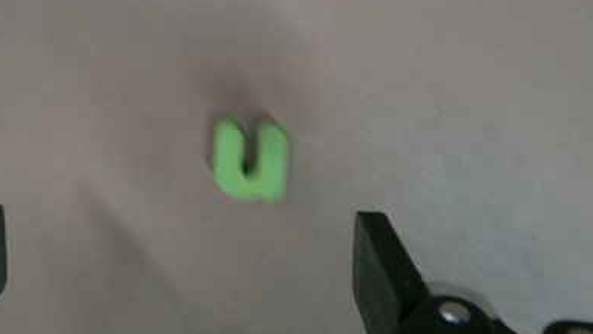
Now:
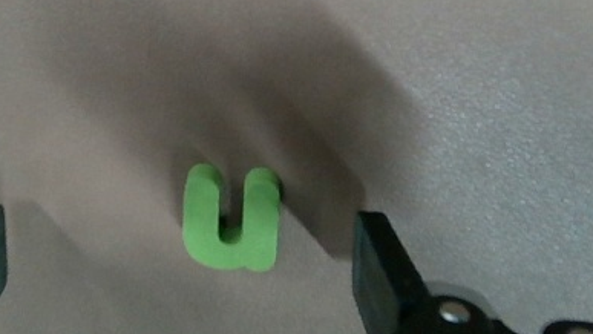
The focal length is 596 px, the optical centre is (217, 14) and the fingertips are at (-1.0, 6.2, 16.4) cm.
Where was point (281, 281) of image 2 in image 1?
[289, 215]
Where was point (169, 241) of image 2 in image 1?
[199, 179]
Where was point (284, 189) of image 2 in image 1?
[290, 142]
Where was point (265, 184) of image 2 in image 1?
[277, 135]
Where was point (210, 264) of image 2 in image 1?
[236, 197]
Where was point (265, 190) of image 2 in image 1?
[277, 139]
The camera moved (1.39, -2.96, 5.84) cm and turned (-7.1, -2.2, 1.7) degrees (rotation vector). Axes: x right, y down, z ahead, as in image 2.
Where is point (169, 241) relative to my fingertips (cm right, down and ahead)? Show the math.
In image 1: (199, 179)
Lens distortion: small
With the camera's turn undone = (199, 179) rotated by (7.1, 2.2, -1.7) degrees = (226, 102)
Disparity in y = 102 - 241 = -139 px
Pixels from centre = 102 - 14 = 88 px
Depth = (focal length * move down - pixels from centre * move ahead) / disparity = (596 * (-2.96) - 88 * 5.84) / (-139) = (-1764.16 - 513.92) / (-139) = -2278.08 / (-139) = 16.4 cm
Right of the camera = (x - centre x) * depth / focal length = (169 - 217) * 16.4 / 596 = -1.3 cm
Down from the camera = (y - centre y) * depth / focal length = (241 - 14) * 16.4 / 596 = 6.2 cm
Offset = (right, down, depth) - fingertips = (-1.3, 6.2, 16.4) - (-1.0, 6.2, 16.4) = (-0.3, 0.0, 0.0) cm
Between the fingers? yes
